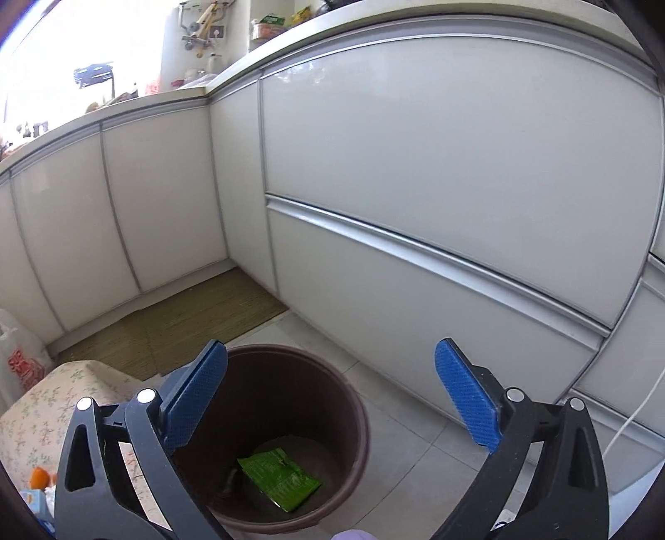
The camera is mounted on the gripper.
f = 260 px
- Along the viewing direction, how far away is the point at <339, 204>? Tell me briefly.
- The distance from the camera to the point at <339, 204> is 440 mm.
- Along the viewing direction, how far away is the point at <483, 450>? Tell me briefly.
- The distance from the camera to the point at <483, 450> is 399 mm.
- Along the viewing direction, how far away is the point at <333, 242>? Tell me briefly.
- The distance from the camera to the point at <333, 242> is 489 mm.
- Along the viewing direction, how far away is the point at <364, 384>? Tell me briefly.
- The distance from the camera to the point at <364, 384> is 602 mm.
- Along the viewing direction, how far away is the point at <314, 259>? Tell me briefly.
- The distance from the camera to the point at <314, 259> is 562 mm.
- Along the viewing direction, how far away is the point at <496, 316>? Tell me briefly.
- The distance from the camera to the point at <496, 316> is 291 mm.
